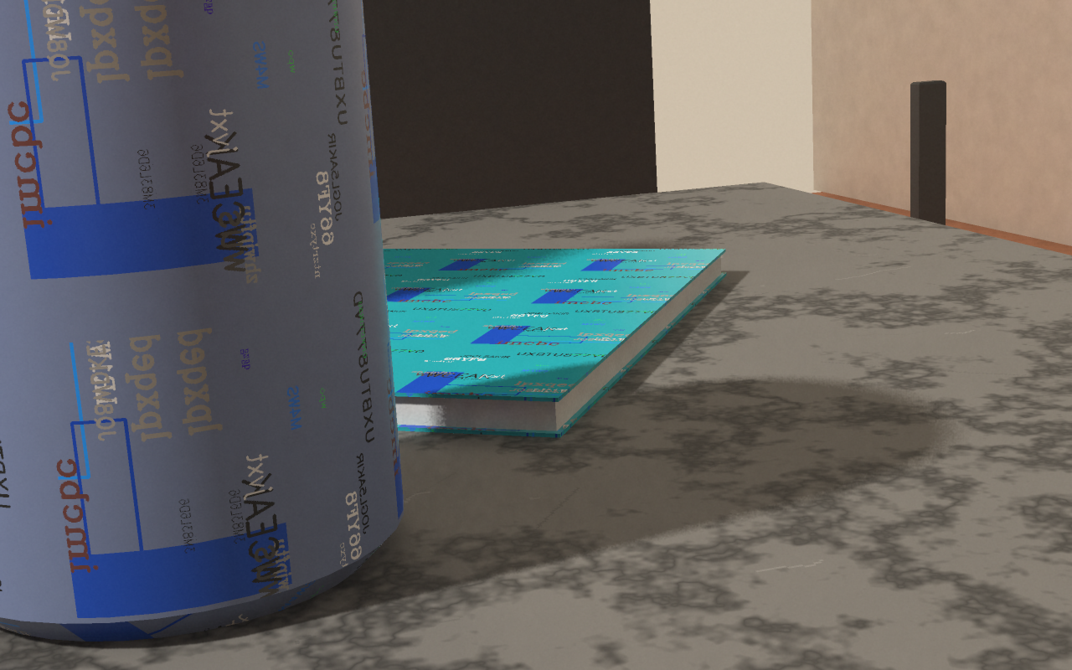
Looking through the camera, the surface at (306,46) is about 24.1 cm away.
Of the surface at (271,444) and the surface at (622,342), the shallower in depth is the surface at (271,444).
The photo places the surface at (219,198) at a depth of 23.3 cm.
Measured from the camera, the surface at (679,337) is 44.3 cm away.
